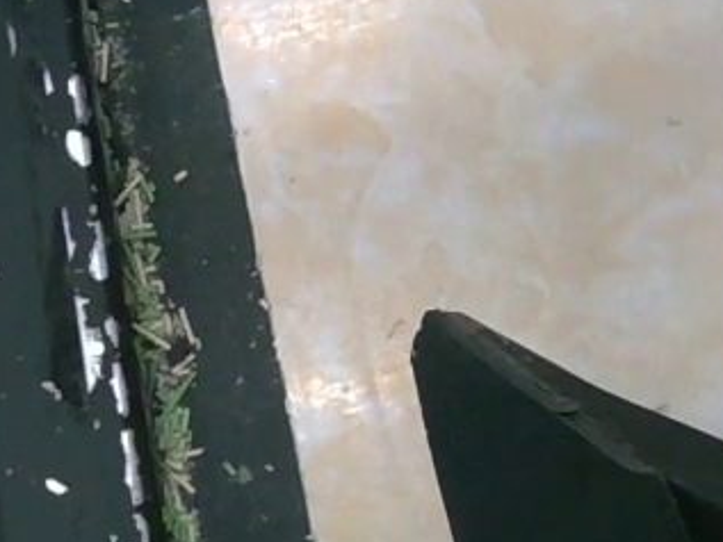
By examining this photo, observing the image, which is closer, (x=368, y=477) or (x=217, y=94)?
(x=368, y=477)

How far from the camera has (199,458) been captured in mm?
261

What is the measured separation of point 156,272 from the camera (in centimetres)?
27.2

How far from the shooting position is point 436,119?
0.268m

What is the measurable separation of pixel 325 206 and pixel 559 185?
0.194 feet

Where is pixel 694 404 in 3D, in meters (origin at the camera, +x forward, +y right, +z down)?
(0.249, 0.074, 0.030)

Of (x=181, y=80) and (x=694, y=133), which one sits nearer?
(x=694, y=133)

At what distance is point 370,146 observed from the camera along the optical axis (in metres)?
0.269

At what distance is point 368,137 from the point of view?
26.9 centimetres

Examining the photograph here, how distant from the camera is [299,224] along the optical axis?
0.267 metres

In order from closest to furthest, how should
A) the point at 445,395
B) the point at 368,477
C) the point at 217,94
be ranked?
the point at 445,395
the point at 368,477
the point at 217,94

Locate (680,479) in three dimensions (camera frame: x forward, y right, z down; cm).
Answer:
(9.4, 2.7, 1.8)

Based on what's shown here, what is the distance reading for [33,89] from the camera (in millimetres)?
280

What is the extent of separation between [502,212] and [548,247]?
0.014 metres

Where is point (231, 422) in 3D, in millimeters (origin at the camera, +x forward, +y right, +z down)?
(262, -35, 40)

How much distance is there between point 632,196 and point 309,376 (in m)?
0.091

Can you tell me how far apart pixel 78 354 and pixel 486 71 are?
133 millimetres

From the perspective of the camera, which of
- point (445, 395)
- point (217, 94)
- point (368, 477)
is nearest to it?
point (445, 395)

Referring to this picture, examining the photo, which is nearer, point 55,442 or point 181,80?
point 55,442

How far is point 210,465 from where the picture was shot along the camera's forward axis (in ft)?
0.855

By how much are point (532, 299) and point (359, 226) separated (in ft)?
0.152

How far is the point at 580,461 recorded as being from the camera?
0.342ft
